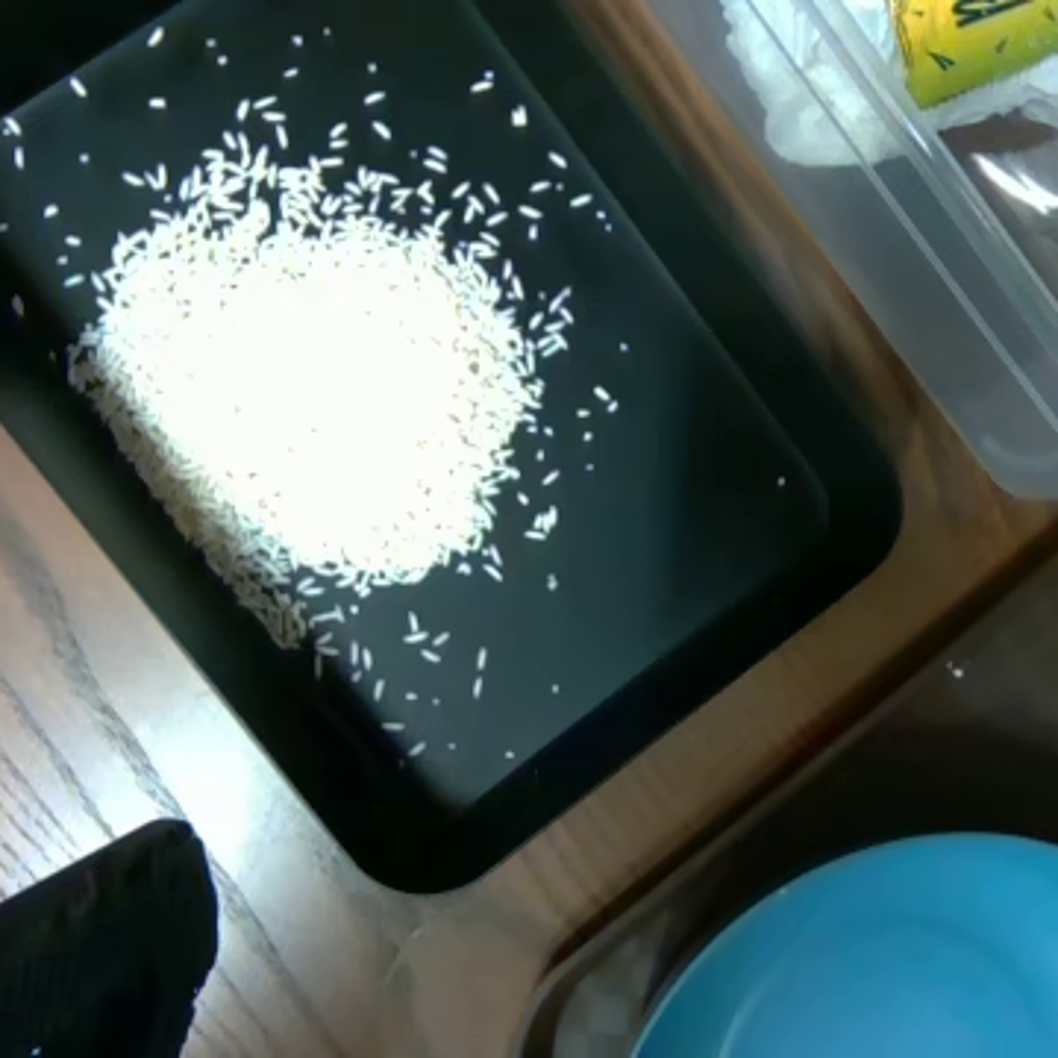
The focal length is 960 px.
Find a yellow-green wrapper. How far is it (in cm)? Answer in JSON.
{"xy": [977, 42], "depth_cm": 27.8}
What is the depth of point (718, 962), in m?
0.29
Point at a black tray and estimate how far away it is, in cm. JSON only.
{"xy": [736, 509], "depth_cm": 30.9}
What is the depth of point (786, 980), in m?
0.30
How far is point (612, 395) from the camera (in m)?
0.30
